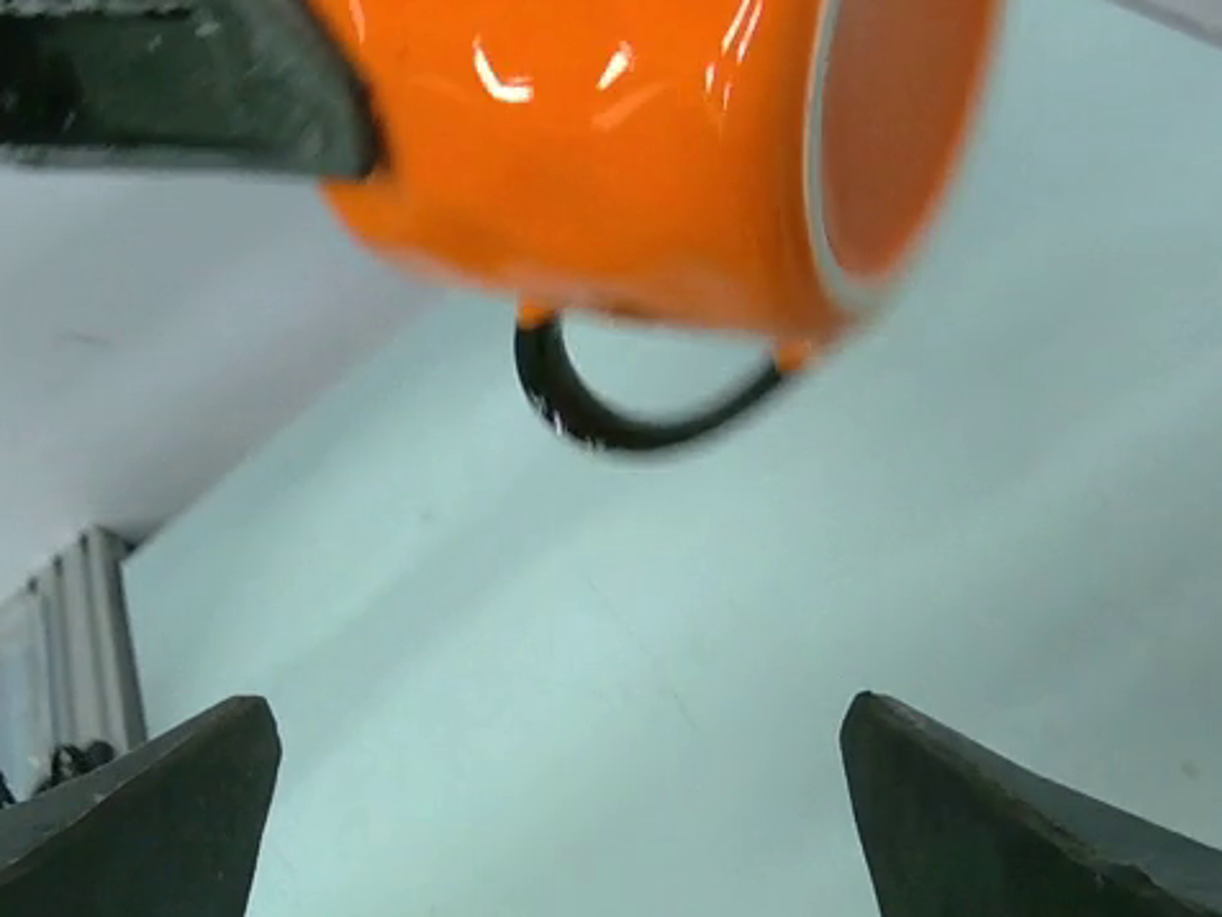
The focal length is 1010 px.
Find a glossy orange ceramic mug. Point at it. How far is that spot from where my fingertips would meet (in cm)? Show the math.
Where the fingertips would meet: pixel (557, 716), depth ≈ 14.9 cm
Glossy orange ceramic mug: pixel (689, 152), depth ≈ 12.1 cm
Forward = object depth − fingertip depth = 12.1 − 14.9 = -2.8 cm
Right of the fingertips ≈ 1.6 cm
Down from the fingertips ≈ -7.1 cm
Total distance = √(forward² + right² + down²) = √((-2.8)² + 1.6² + (-7.1)²) = 7.8 cm
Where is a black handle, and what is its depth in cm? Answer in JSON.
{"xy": [550, 378], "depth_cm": 20.5}
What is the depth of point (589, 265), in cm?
13.9
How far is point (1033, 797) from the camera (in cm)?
10.1
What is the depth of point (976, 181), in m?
0.511
